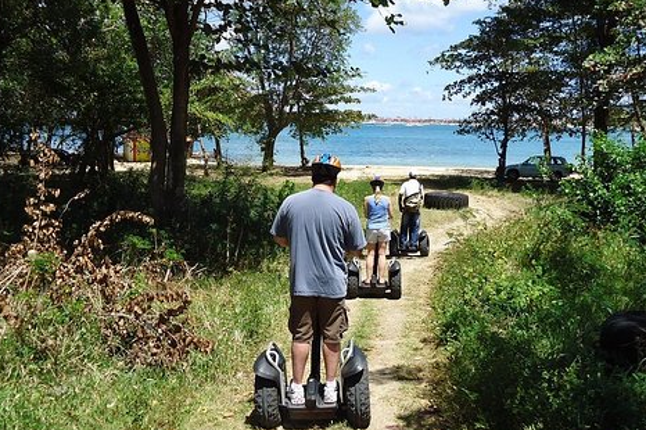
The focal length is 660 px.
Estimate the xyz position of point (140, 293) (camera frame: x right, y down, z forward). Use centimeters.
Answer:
(-181, 78, 653)

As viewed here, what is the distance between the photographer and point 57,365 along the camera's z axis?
566cm

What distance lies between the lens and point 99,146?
14.6 meters

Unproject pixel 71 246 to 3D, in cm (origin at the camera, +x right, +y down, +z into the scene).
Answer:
(-373, 46, 974)

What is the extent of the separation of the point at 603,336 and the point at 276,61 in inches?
300

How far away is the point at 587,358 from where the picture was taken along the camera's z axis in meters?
4.99

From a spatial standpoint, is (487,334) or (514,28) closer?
(487,334)

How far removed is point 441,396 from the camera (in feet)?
17.9

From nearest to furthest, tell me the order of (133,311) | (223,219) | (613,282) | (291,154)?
(133,311) < (613,282) < (223,219) < (291,154)

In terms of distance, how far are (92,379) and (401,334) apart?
11.6 feet

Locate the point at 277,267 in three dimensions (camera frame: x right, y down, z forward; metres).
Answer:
(-0.71, 0.82, 10.38)

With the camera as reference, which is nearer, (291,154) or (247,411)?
(247,411)

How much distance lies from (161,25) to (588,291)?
13146 millimetres

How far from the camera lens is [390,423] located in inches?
207

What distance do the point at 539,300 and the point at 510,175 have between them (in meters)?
24.8

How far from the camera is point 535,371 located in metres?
4.81

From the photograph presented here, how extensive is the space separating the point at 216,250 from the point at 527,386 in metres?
6.68

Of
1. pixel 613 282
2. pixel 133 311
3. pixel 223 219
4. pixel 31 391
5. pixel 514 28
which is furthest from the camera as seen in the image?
pixel 514 28

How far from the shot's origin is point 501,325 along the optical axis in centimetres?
663

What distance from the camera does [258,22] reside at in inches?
451

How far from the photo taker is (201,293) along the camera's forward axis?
8.57m

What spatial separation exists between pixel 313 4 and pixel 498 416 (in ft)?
29.4

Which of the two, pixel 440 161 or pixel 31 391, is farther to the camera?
pixel 440 161
